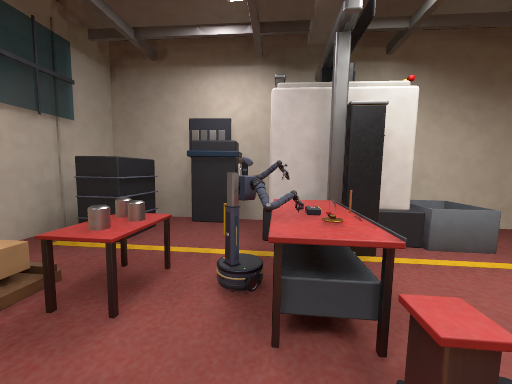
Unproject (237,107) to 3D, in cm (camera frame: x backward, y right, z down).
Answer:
(-588.7, -47.3, -216.0)

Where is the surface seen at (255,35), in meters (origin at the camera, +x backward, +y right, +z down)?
(-4.680, -0.010, -3.180)

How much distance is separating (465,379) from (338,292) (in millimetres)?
740

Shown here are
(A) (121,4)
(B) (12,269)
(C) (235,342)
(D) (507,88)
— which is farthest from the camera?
(D) (507,88)

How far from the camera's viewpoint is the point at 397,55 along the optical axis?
17.803ft

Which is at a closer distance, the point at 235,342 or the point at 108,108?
the point at 235,342

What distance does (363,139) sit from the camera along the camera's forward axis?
3400 mm

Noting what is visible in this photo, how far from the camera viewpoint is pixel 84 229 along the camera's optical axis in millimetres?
2177

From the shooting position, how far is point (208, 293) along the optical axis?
2436mm

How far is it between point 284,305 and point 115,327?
140.2 cm

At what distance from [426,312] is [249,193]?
171.2cm

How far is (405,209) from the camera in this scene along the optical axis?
13.324 ft

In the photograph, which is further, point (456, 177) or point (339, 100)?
point (456, 177)

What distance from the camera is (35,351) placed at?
1.633m

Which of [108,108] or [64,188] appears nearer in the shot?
[64,188]

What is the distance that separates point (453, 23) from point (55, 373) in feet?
23.623

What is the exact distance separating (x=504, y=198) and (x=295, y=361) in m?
6.949

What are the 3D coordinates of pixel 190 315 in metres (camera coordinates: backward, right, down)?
(-2.065, -0.587, 1.107)

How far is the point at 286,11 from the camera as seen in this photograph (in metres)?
4.787

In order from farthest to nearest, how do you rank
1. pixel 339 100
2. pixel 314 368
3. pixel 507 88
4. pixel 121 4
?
pixel 507 88 → pixel 121 4 → pixel 339 100 → pixel 314 368

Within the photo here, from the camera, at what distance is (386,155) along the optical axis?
13.135ft

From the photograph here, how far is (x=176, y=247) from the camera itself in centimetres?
380.1

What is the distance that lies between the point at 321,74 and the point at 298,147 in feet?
5.734
